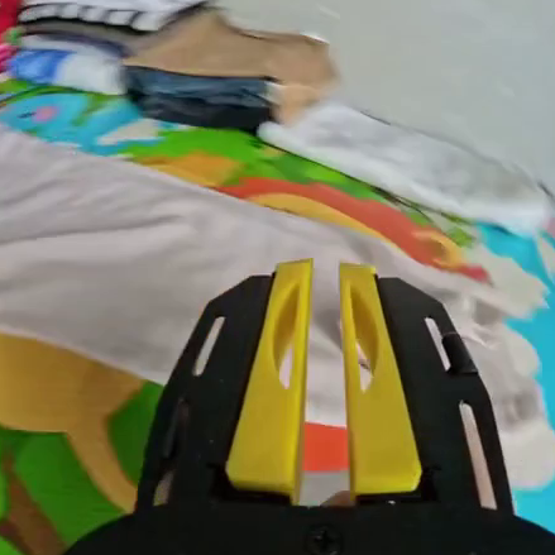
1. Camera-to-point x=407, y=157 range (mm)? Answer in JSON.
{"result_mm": 715}
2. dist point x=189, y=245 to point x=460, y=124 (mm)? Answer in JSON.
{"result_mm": 894}
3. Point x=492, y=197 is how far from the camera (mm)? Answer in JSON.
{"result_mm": 586}
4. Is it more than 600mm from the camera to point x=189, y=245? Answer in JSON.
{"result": false}
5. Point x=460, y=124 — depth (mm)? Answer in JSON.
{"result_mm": 902}
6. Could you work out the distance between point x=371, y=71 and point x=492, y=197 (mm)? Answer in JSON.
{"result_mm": 554}
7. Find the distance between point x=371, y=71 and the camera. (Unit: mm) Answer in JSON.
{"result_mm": 891}
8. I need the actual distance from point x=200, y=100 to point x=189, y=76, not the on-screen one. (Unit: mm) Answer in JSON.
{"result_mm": 55}
